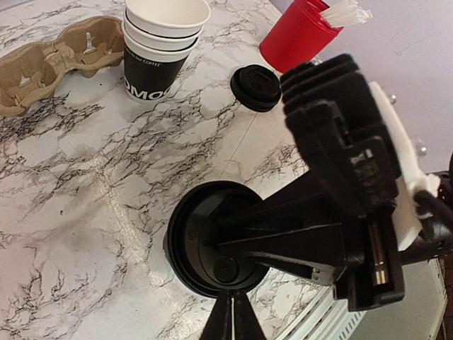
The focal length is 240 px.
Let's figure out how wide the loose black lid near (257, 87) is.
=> 0.085m.
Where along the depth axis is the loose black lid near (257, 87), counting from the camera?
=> 0.368m.
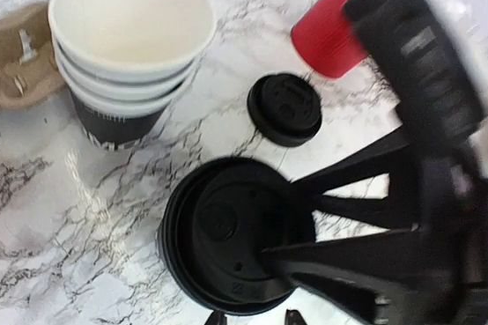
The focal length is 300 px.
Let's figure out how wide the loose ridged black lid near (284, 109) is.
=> 0.087m.
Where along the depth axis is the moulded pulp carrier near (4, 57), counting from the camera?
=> 0.195m.
